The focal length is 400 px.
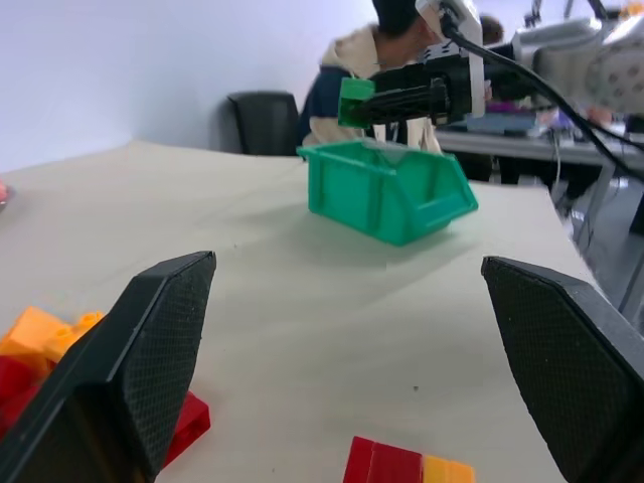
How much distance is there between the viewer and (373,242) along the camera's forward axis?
0.447 meters

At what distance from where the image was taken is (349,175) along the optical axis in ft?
1.483

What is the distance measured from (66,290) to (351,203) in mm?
297

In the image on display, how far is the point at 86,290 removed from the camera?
337 millimetres

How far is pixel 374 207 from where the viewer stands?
0.438 meters

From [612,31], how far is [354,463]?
361mm

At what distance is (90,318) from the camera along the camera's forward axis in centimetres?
25.3

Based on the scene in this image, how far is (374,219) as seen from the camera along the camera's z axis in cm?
44.6

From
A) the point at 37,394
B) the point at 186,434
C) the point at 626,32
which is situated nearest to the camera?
the point at 37,394

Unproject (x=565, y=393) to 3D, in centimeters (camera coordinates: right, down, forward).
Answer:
(4.2, 2.6, 6.8)

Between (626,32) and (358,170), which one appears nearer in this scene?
(626,32)

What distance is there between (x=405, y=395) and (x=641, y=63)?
29.1cm

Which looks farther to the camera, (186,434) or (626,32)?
(626,32)

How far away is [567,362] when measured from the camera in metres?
0.068

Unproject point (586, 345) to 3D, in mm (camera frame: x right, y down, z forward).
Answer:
(43, 17, 64)

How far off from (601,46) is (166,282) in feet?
1.212

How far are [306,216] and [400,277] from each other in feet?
0.586

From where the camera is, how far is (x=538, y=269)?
87 mm

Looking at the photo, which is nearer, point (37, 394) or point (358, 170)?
point (37, 394)

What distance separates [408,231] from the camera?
430 millimetres

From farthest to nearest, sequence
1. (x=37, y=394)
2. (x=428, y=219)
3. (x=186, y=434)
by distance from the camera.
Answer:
(x=428, y=219) → (x=186, y=434) → (x=37, y=394)

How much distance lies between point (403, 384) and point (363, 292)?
0.362 ft

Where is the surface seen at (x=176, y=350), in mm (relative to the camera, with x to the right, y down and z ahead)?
(-27, 20, 75)
